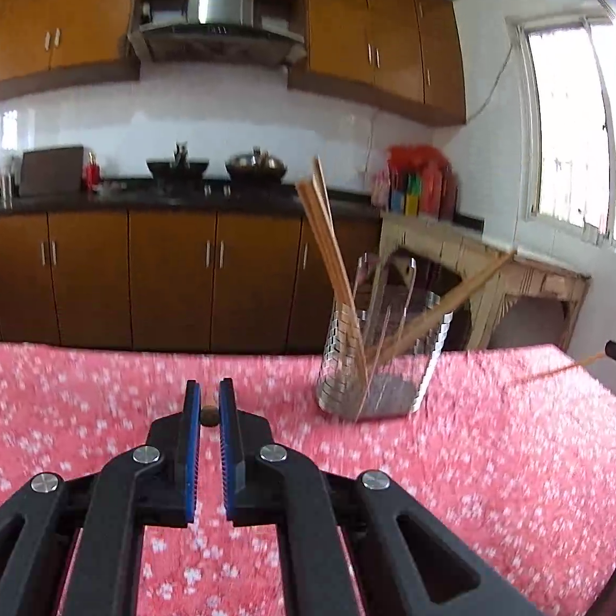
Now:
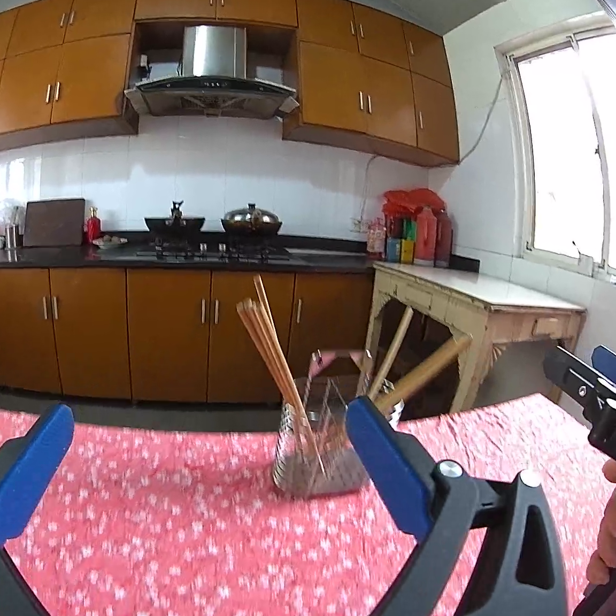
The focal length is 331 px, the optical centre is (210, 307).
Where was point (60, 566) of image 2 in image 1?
hidden
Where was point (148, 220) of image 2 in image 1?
[150, 164]
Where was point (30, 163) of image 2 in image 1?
[26, 114]
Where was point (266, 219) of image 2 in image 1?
[271, 164]
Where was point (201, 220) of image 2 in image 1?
[205, 165]
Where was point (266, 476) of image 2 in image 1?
[308, 399]
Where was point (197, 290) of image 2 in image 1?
[202, 231]
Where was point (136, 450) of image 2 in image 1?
[158, 374]
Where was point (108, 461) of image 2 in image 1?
[128, 386]
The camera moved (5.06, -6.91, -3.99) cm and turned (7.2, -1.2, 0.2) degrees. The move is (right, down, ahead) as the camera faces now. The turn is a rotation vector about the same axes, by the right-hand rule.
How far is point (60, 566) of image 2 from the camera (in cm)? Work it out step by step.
Same point in image 1: hidden, so can't triangulate
Depth ≈ 22.6 cm
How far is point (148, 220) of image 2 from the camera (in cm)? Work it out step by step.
Same point in image 1: (150, 164)
Lens distortion: too large to triangulate
Depth ≈ 159.0 cm
